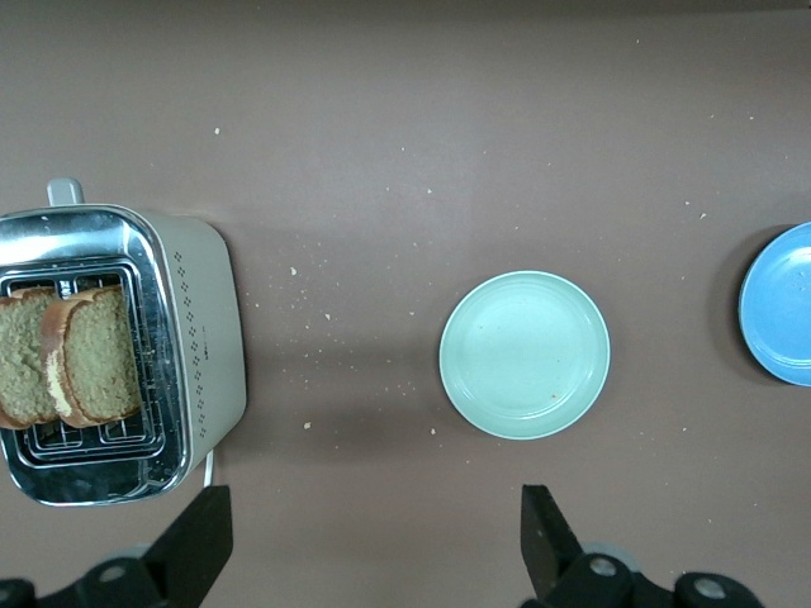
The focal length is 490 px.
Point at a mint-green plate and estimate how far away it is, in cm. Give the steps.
Position in the image: (525, 351)
Endpoints: (440, 355), (608, 355)
Size in pixels = 608 − 440 = 168 px
True size ≈ 19.8 cm
Depth = focal length × true size / size in pixels = 490 × 19.8 / 168 = 57.8 cm
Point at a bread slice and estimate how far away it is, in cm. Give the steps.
Position in the image: (89, 360)
Endpoints: (77, 292), (99, 424)
Size in pixels = √((99 − 77)² + (424 − 292)²) = 134 px
True size ≈ 10.1 cm
Depth = focal length × true size / size in pixels = 490 × 10.1 / 134 = 36.9 cm
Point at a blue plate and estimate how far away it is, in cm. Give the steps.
Position in the image: (776, 294)
Endpoints: (774, 240), (774, 375)
Size in pixels = 375 − 240 = 135 px
True size ≈ 16.0 cm
Depth = focal length × true size / size in pixels = 490 × 16.0 / 135 = 58.1 cm
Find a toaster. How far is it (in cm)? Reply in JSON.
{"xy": [71, 246], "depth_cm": 37.9}
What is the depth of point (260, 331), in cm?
57.5
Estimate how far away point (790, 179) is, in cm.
57.2
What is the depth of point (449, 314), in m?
0.58
